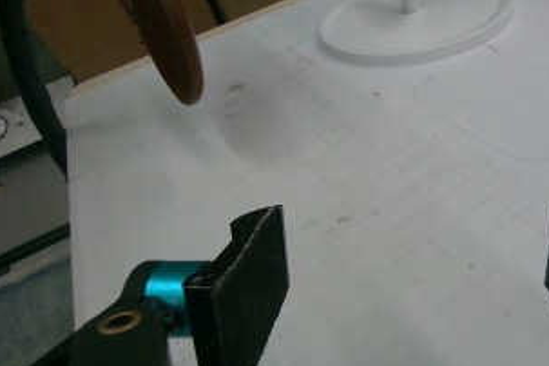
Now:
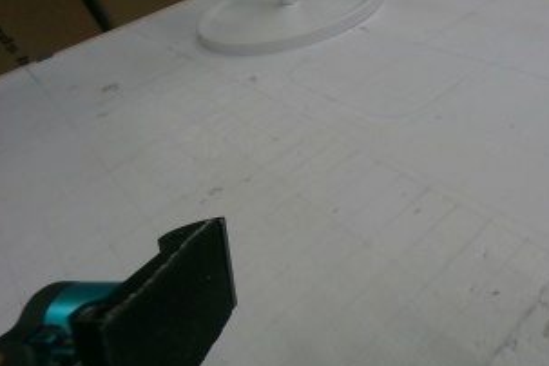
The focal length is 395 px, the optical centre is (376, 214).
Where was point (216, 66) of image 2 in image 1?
[338, 75]
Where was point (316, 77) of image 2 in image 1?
[443, 100]
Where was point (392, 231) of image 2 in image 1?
[535, 301]
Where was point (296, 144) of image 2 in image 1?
[425, 178]
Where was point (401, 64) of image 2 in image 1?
[537, 96]
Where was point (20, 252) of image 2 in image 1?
[164, 254]
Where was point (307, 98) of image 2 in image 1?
[434, 125]
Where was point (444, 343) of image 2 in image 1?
out of view
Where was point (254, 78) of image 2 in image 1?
[377, 94]
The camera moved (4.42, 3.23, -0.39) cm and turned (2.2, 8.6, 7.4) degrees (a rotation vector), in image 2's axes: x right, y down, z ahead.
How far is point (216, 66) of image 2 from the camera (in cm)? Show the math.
Same point in image 1: (338, 75)
Lens distortion: small
With the camera's turn undone = (338, 75) rotated by (-2.2, -8.6, -7.4) degrees = (261, 98)
Parallax in x = 261 - 216 = 45 px
Pixels from centre = 261 - 376 = -115 px
Depth = (focal length * move right - pixels from centre * move ahead) / parallax = (395 * 4.42 - (-115) * (-0.39)) / 45 = (1745.9 - 44.85) / 45 = 1701.05 / 45 = 37.8 cm
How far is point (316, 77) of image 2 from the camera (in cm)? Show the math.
Same point in image 1: (443, 100)
Lens distortion: small
With the camera's turn undone = (443, 100) rotated by (-2.2, -8.6, -7.4) degrees = (369, 114)
Parallax in x = 369 - 316 = 53 px
Pixels from centre = 369 - 376 = -7 px
Depth = (focal length * move right - pixels from centre * move ahead) / parallax = (395 * 4.42 - (-7) * (-0.39)) / 53 = (1745.9 - 2.73) / 53 = 1743.17 / 53 = 32.9 cm
